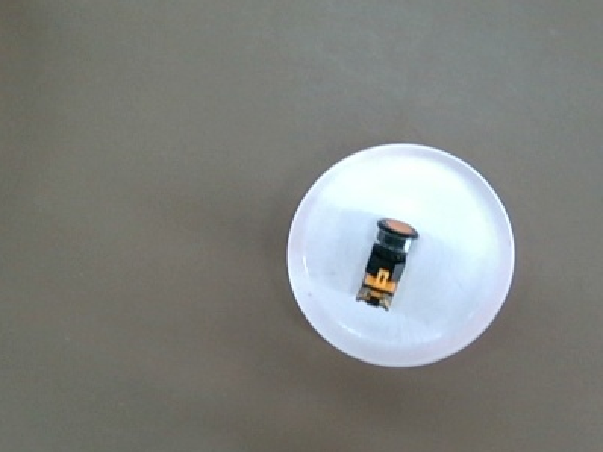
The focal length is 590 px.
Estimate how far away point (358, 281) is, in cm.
50.3
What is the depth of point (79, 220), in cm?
51.1
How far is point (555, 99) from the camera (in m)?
0.458
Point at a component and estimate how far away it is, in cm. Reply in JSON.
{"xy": [394, 237], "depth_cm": 45.5}
